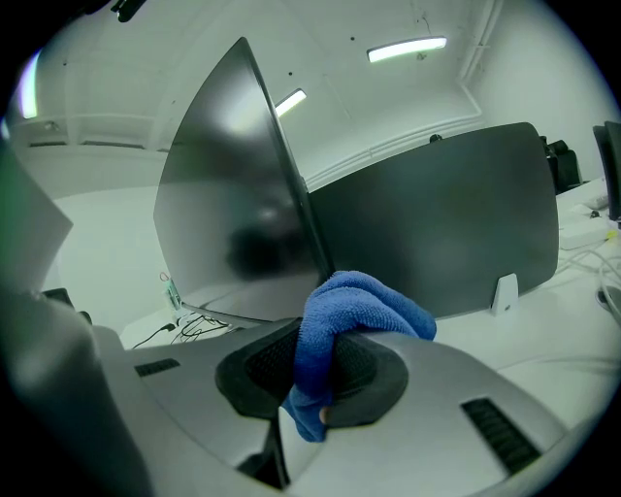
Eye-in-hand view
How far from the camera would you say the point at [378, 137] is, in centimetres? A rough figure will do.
The depth is 227 centimetres.
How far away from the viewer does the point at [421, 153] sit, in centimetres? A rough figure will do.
The point at [421, 153] sits about 14 centimetres away.
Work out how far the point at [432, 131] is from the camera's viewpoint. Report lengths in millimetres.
Its depth is about 1679 millimetres.
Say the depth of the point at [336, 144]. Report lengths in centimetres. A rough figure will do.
The point at [336, 144] sits about 266 centimetres away.
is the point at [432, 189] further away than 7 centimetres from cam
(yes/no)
Yes
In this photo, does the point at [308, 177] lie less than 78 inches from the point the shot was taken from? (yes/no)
No
